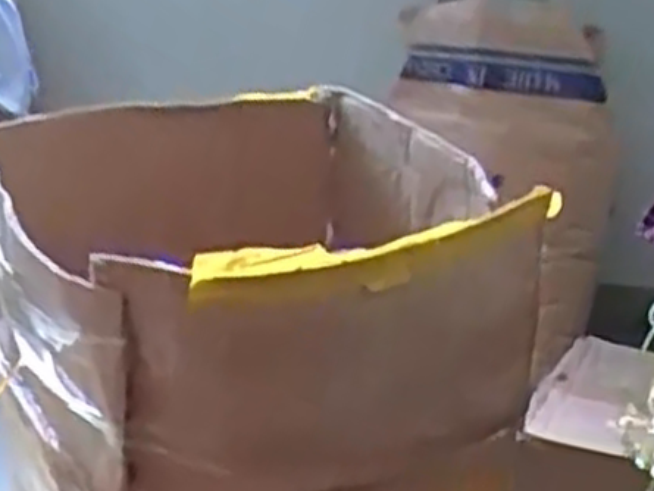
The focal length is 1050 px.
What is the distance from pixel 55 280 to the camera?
78.9 cm

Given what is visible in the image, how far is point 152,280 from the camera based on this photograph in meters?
0.755

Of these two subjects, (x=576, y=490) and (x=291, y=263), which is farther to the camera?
(x=576, y=490)

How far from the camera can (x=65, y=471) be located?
3.005 ft

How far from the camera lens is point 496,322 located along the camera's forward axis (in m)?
0.923

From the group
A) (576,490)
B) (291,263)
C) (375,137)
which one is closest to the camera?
(291,263)

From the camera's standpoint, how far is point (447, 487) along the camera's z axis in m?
0.983

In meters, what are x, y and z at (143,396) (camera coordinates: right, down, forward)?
(-0.144, 0.118, 0.809)

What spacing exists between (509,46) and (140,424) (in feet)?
3.379

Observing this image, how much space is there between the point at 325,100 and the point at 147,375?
442 mm

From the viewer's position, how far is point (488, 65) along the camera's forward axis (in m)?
1.700

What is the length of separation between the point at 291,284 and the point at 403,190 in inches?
13.54

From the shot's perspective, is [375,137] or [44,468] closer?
[44,468]

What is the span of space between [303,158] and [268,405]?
40.3cm

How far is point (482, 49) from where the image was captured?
5.481 ft

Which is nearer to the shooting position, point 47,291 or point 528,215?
point 47,291

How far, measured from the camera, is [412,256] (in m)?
0.822

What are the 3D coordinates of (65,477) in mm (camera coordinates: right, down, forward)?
(-235, 207, 917)

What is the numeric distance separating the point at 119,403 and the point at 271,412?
14.1cm

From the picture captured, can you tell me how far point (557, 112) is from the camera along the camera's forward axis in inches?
67.60

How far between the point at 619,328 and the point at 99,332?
51.83 inches

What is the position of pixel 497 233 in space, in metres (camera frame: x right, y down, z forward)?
(0.141, -0.009, 0.880)

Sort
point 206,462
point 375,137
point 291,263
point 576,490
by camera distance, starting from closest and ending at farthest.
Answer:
point 291,263, point 206,462, point 375,137, point 576,490
